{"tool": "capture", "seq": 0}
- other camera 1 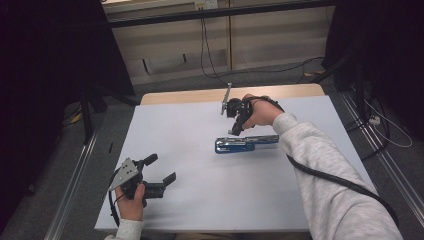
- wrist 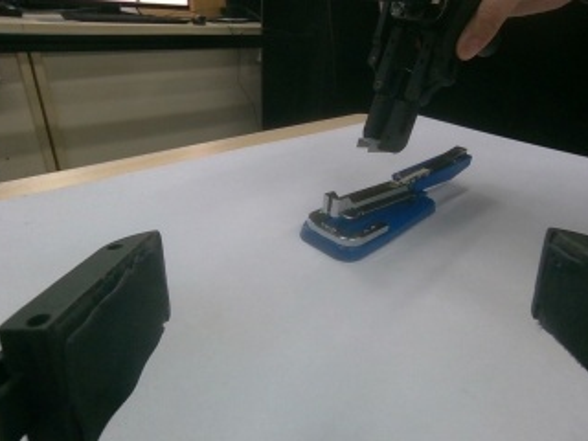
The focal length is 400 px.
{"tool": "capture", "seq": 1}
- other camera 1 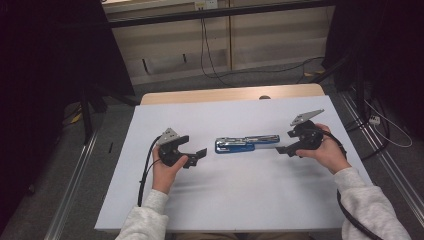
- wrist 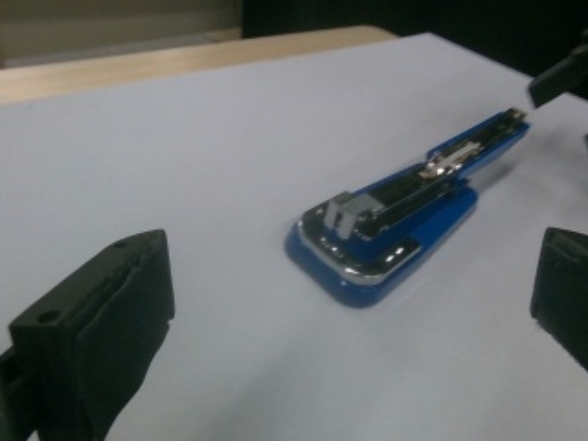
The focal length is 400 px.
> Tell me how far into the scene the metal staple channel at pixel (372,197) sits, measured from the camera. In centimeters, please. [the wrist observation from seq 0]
32.1 centimeters
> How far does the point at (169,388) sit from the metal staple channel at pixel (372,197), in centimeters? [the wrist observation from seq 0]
20.3 centimeters
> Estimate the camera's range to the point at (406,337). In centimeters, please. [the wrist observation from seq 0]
22.7 centimeters
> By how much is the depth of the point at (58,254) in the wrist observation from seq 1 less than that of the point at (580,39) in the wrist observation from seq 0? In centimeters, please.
53.2 centimeters
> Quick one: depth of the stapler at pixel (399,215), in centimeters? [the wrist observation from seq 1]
20.2 centimeters
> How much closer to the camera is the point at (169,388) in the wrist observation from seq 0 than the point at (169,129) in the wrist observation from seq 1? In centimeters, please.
7.7 centimeters
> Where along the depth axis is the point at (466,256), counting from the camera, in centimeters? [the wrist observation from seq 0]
30.5 centimeters
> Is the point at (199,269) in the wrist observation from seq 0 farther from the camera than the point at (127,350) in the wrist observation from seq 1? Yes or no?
yes
